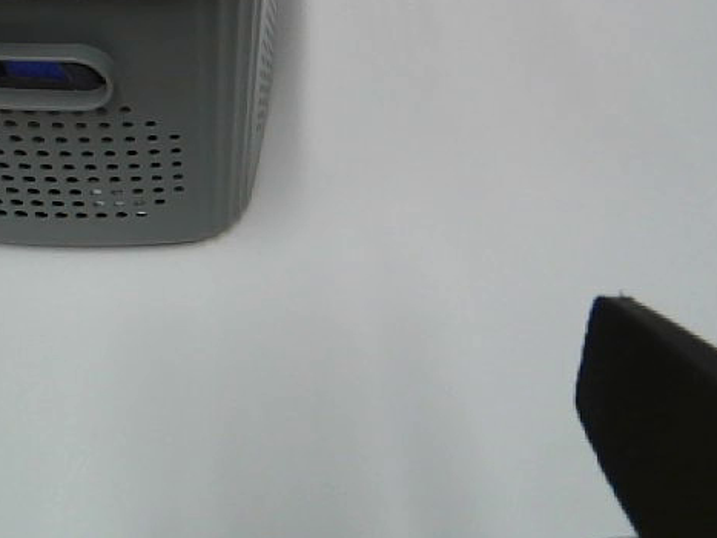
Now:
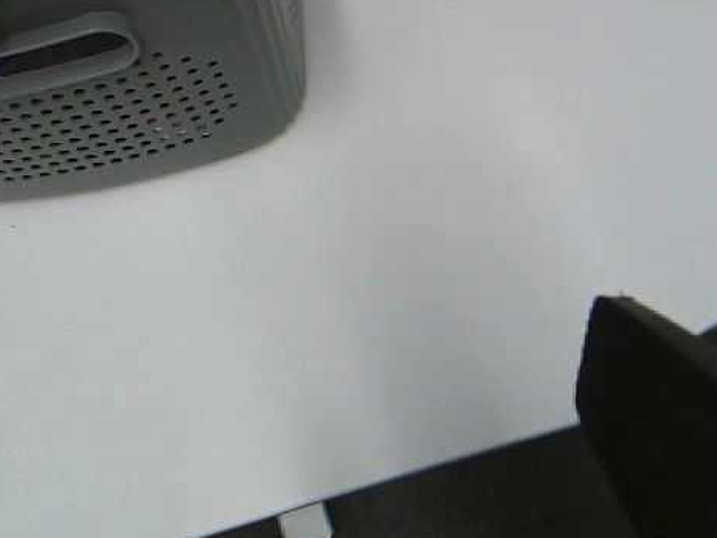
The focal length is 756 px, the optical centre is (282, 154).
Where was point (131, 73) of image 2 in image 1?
[92, 119]
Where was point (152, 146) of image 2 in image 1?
[83, 210]
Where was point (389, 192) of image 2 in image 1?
[306, 321]
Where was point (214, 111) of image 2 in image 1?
[158, 189]
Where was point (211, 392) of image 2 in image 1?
[63, 487]
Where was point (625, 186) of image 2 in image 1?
[534, 372]
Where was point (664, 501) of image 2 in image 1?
on the gripper
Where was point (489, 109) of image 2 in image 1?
[419, 266]
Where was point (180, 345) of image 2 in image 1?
[45, 427]
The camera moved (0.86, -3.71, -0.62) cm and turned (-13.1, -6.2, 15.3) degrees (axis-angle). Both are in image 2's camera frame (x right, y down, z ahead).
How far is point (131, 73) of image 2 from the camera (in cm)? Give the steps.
Match in image 1: (92, 119)
Lens distortion: small
With the camera's turn undone = (92, 119) rotated by (13.1, 6.2, -15.3) degrees = (146, -13)
Parallax in y = -13 - 73 = -86 px
Pixels from centre = -13 - 154 = -167 px
Depth = (focal length × move down - pixels from centre × move ahead) / parallax = (756 × (-3.71) - (-167) × (-0.62)) / (-86) = (-2804.76 - 103.54) / (-86) = -2908.3 / (-86) = 33.8 cm
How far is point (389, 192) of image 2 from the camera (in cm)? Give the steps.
Match in image 1: (306, 321)
Lens distortion: small
With the camera's turn undone = (306, 321) rotated by (13.1, 6.2, -15.3) degrees = (407, 125)
Parallax in y = 125 - 192 = -67 px
Pixels from centre = 125 - 154 = -29 px
Depth = (focal length × move down - pixels from centre × move ahead) / parallax = (756 × (-3.71) - (-29) × (-0.62)) / (-67) = (-2804.76 - 17.98) / (-67) = -2822.74 / (-67) = 42.1 cm
